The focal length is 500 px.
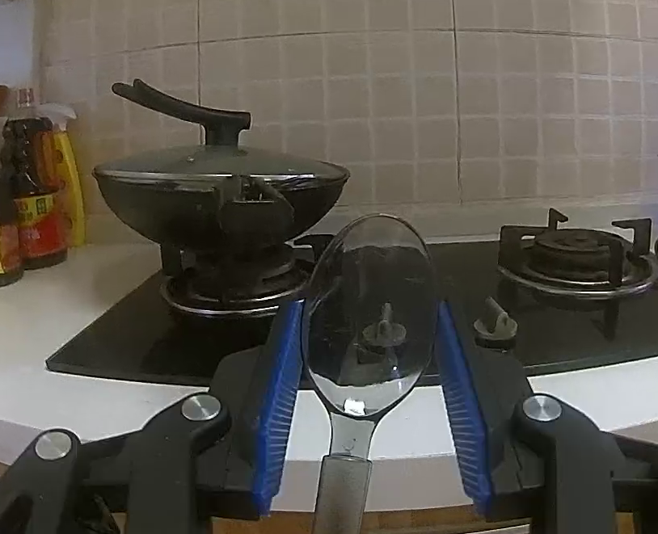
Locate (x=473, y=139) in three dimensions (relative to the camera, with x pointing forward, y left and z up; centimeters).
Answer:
(80.7, -24.7, 21.6)

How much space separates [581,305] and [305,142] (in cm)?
53.1

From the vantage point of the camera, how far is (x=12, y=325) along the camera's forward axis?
0.50 meters

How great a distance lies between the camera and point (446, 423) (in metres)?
0.33

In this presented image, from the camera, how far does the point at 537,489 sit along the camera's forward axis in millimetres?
66

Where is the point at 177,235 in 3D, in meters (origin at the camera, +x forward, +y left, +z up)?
(0.502, 0.158, 0.030)

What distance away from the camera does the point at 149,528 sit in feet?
0.19

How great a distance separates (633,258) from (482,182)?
13.14 inches

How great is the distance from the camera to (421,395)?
36.2cm

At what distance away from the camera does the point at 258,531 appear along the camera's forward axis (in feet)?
1.06

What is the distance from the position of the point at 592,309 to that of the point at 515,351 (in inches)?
5.29

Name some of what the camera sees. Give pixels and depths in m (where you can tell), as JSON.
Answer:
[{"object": "metal spoon", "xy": [366, 324], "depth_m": 0.117}, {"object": "black gas hob", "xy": [466, 279], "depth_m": 0.594}, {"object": "lidded wok", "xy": [221, 187]}]

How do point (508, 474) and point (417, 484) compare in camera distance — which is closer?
point (508, 474)

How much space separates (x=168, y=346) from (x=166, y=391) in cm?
8.0

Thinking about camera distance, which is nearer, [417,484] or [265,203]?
[265,203]

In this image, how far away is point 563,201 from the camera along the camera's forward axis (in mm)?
827

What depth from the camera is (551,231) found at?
1.985 feet

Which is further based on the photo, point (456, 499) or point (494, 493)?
point (456, 499)
